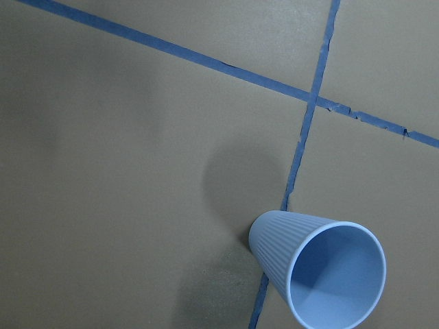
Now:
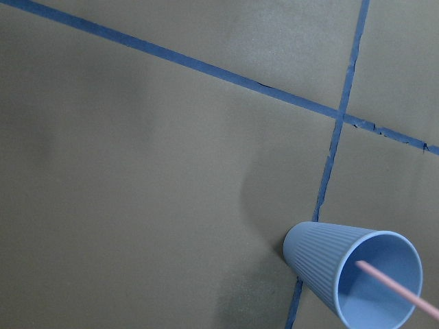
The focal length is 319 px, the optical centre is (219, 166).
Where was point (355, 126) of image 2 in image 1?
[329, 110]
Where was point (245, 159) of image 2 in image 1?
[208, 144]
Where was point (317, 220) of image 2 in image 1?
[286, 209]
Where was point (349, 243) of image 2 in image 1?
[305, 234]
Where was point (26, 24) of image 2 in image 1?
out of view
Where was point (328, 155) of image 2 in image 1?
[299, 141]
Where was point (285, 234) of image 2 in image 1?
[250, 223]
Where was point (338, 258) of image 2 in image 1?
[292, 250]
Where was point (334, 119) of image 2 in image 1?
[306, 102]
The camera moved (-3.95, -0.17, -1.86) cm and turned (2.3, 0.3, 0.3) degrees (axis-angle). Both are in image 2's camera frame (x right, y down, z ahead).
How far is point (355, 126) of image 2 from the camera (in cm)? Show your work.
In image 1: (329, 110)
Lens distortion: small
Without the rotation = (329, 110) rotated by (-2.3, -0.3, -0.3) degrees = (326, 123)
Parallax in x = 326 - 355 = -29 px
Pixels from centre = 326 - 219 = 107 px
Depth = (focal length · move right - pixels from centre · move ahead) / parallax = (319 · (-3.95) - 107 · (-1.86)) / (-29) = (-1260.05 - (-199.02)) / (-29) = -1061.03 / (-29) = 36.6 cm
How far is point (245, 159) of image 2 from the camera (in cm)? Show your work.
In image 1: (208, 144)
Lens distortion: small
Without the rotation = (208, 144) rotated by (-2.3, -0.3, -0.3) degrees = (206, 157)
Parallax in x = 206 - 245 = -39 px
Pixels from centre = 206 - 219 = -13 px
Depth = (focal length · move right - pixels from centre · move ahead) / parallax = (319 · (-3.95) - (-13) · (-1.86)) / (-39) = (-1260.05 - 24.18) / (-39) = -1284.23 / (-39) = 32.9 cm
